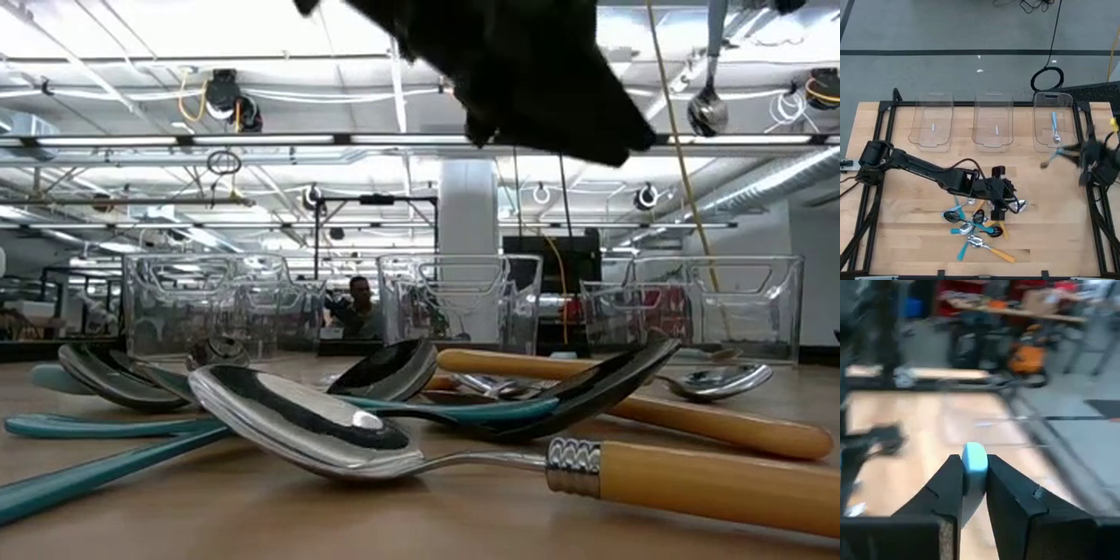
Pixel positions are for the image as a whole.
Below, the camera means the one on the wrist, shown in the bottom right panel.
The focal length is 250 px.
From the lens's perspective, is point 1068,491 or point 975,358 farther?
point 975,358

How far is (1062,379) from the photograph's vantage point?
11.409 feet

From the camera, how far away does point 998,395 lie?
87.3cm

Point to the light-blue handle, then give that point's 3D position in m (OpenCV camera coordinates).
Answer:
(974, 460), at (-0.002, 0.016, 0.098)

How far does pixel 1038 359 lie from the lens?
10.521 ft

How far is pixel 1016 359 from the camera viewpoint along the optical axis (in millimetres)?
3128

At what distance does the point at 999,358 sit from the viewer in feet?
10.609

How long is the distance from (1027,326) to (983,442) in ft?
9.720

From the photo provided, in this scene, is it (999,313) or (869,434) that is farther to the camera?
(999,313)

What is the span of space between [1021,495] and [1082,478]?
0.582 metres

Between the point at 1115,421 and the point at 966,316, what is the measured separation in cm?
212.2

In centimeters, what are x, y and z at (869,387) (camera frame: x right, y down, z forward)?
(-32.2, -9.5, 70.2)

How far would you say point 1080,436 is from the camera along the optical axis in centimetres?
243.0

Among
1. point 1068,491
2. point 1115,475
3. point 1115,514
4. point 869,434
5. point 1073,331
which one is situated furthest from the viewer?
point 1073,331

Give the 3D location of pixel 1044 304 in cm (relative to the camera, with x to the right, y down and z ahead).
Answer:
(71.7, -131.5, 298.0)

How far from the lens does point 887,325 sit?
2.042ft

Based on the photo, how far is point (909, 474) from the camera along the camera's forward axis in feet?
1.613

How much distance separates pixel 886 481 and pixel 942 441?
7.04 inches
